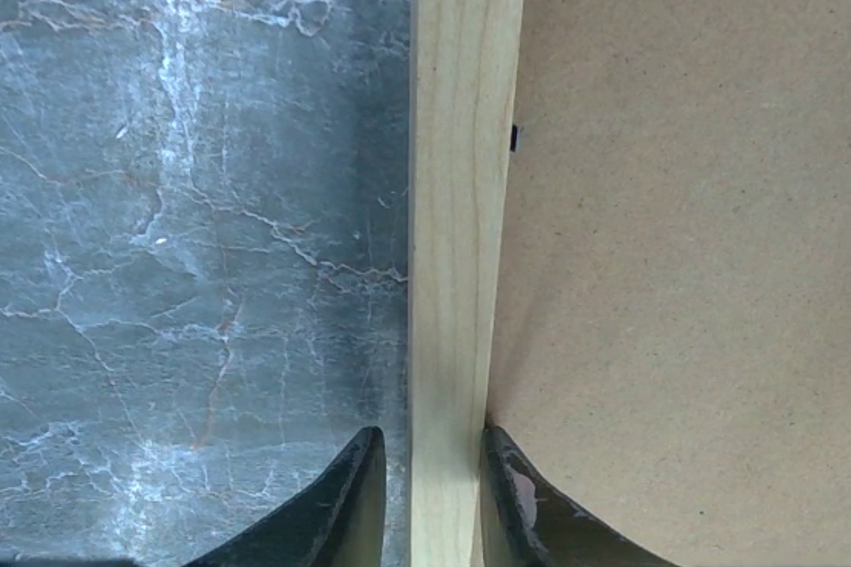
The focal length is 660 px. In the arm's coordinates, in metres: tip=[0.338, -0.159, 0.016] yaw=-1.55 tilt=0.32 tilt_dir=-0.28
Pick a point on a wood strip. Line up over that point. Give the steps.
Wood strip: pixel (466, 20)
Where the gripper would land: (428, 437)
Error right in the picture ≈ 0.007 m
Error up in the picture ≈ 0.085 m
Picture right, in the arm's axes = (cos(yaw), sin(yaw)) = (cos(-1.55), sin(-1.55)) = (0.021, -1.000)
Picture up, in the arm's axes = (-sin(yaw), cos(yaw)) = (1.000, 0.021)
Move = error right × picture right + error up × picture up = 0.007 × (0.021, -1.000) + 0.085 × (1.000, 0.021) = (0.085, -0.005) m
Target = tip + move = (0.338, -0.159) + (0.085, -0.005) = (0.423, -0.164) m
Distance to move = √(0.085² + (-0.005)²) = 0.085 m
Lined up before the move (within 0.02 m)? 0.085 ≥ 0.02, so no
